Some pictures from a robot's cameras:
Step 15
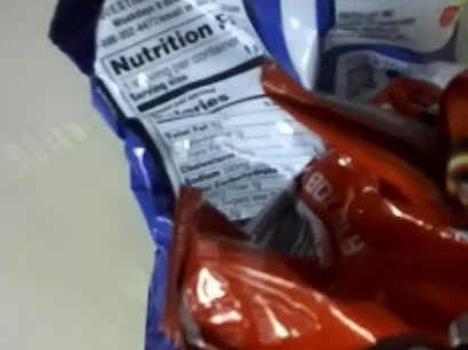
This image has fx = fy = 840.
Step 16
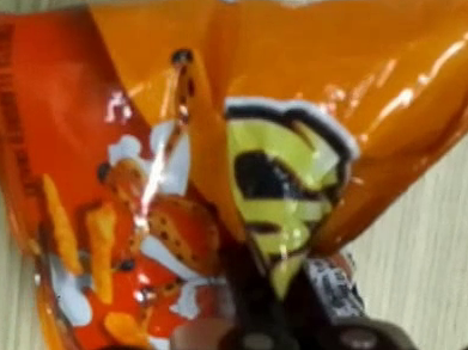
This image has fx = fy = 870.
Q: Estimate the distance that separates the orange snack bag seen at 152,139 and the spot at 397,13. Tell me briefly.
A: I'd say 4.5 centimeters.
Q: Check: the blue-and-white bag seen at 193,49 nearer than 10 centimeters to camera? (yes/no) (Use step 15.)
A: No.
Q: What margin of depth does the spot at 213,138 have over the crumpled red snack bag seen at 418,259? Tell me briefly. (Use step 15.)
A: The gap is 2.7 centimeters.
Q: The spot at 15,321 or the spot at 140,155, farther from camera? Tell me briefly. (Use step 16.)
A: It would be the spot at 15,321.
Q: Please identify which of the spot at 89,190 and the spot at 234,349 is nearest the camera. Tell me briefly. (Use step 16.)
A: Going with the spot at 234,349.
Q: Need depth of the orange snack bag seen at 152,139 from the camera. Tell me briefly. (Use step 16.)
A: Close to 15.4 centimeters.
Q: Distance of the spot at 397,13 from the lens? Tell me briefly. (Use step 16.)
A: 14.9 centimeters.
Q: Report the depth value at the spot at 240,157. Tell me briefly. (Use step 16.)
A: The camera is 14.6 centimeters from the spot at 240,157.
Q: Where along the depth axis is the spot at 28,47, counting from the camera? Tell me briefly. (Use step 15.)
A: Its depth is about 23.1 centimeters.
